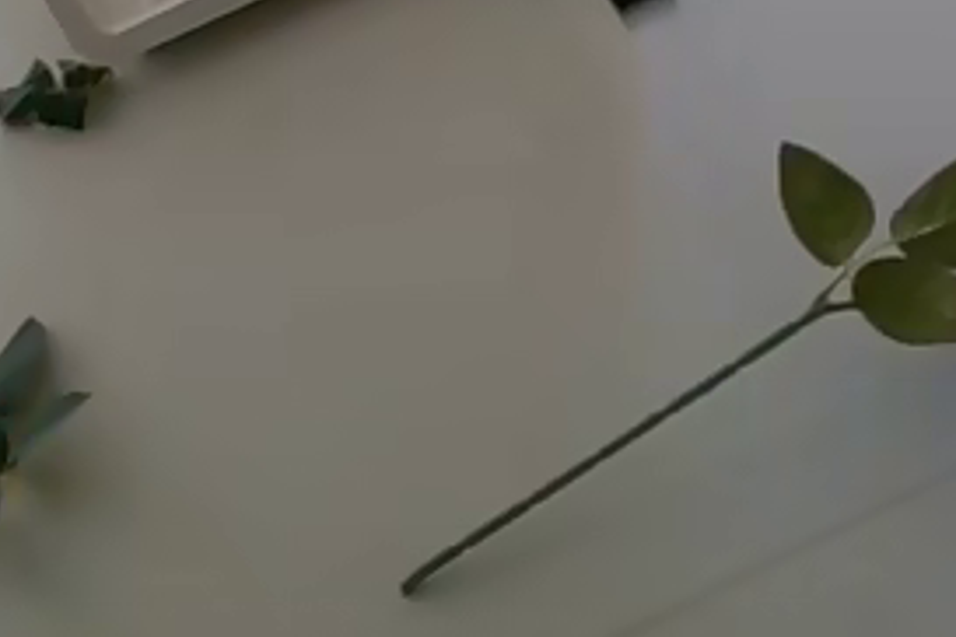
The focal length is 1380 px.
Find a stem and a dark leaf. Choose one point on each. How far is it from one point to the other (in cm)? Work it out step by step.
Stem: at (821, 306), depth ≈ 57.1 cm
Dark leaf: at (824, 211), depth ≈ 54.0 cm
Difference in the image plane ≈ 4.1 cm
Depth difference = 57.1 - 54.0 = 3.1 cm
Straight-line distance = √(difference in the image plane² + depth difference²) = √(4.1² + 3.1²) = 5.1 cm
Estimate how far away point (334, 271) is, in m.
0.688
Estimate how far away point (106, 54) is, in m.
0.844
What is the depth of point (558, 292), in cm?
63.7
